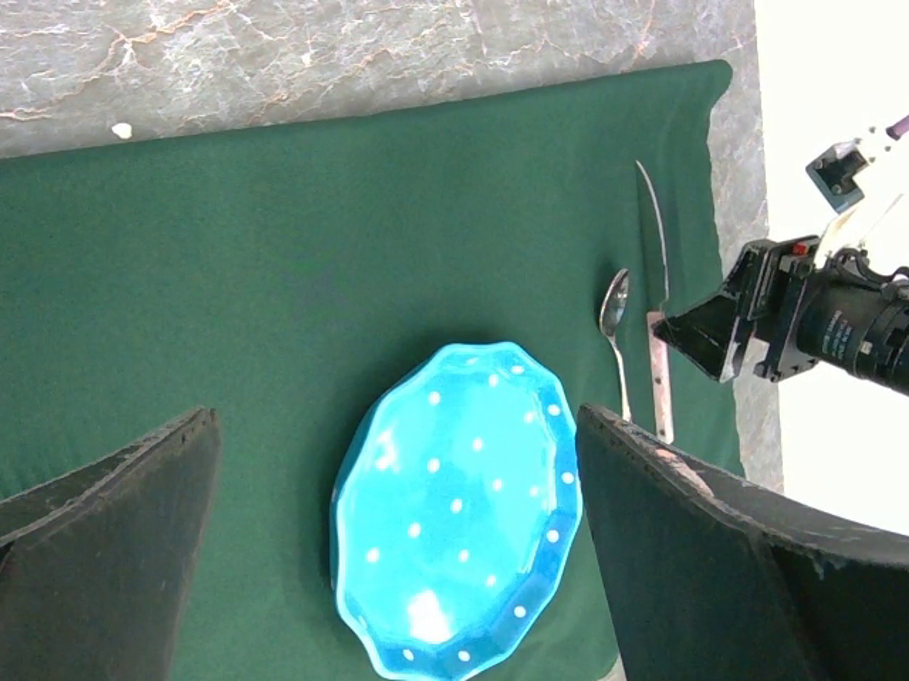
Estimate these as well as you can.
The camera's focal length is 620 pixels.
State whether the spoon @ (612, 305) appears left or right of the gripper.
right
Along the gripper's pointing direction, would the plate @ (458, 493) lie beyond a 0.05 m advance? (yes/no)
yes
Please estimate the fingertips' distance from the knife @ (651, 209). [meters]
~0.417 m
